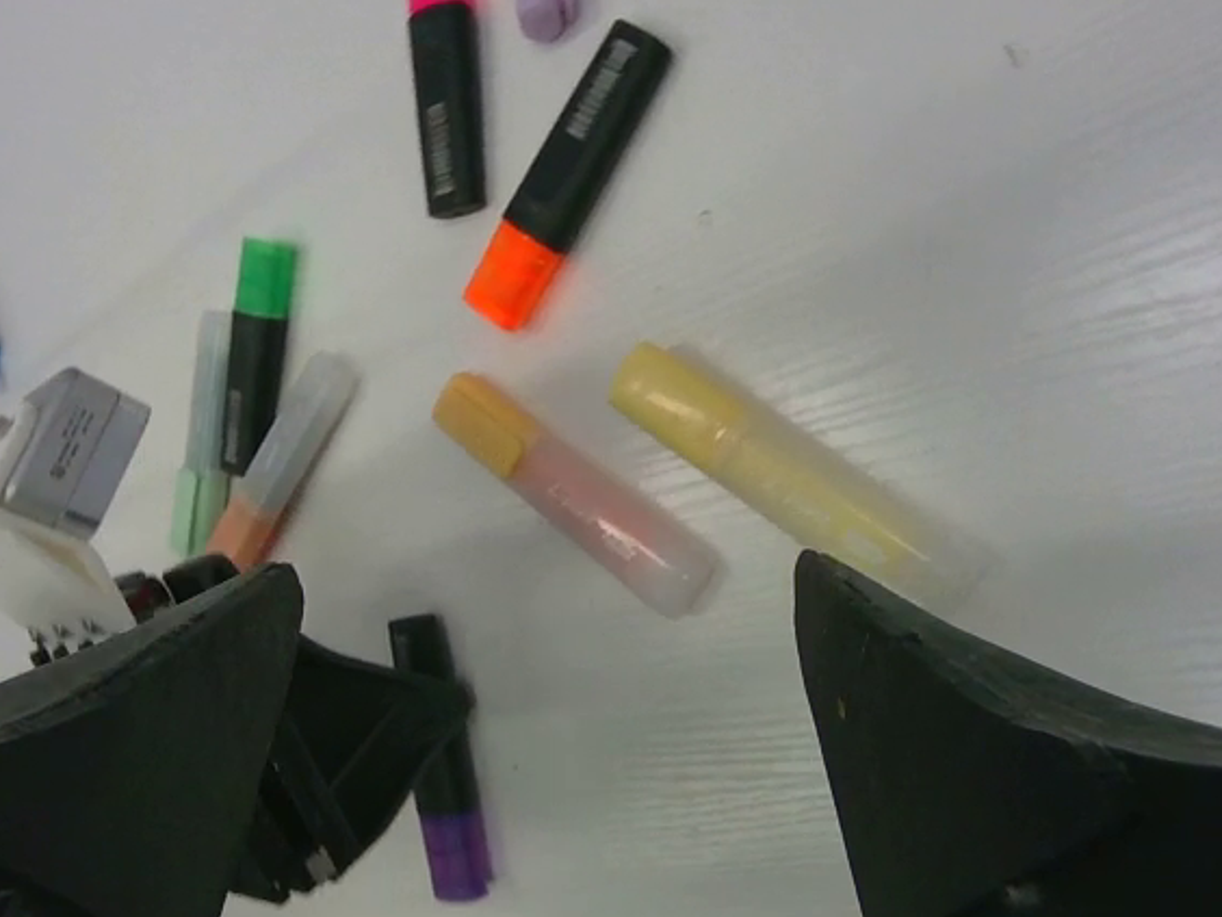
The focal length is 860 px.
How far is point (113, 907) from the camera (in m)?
0.089
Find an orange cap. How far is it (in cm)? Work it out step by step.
Location: (518, 265)
Edge pixels: (489, 317), (533, 238)
Apparent size = sqrt((533 - 489)^2 + (317 - 238)^2) = 90 px
True size: about 3.0 cm
Distance = focal length * true size / apparent size = 860 * 3.0 / 90 = 28.7 cm
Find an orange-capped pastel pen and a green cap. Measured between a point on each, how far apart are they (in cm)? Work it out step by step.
Orange-capped pastel pen: pixel (573, 168), depth: about 27.5 cm
Green cap: pixel (269, 263), depth: about 36.0 cm
Difference in the image plane: about 12.8 cm
Depth difference = 36.0 - 27.5 = 8.5 cm
Distance = sqrt(difference in the image plane^2 + depth difference^2) = sqrt(12.8^2 + 8.5^2) = 15.4 cm
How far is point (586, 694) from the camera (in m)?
0.292
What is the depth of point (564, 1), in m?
0.280
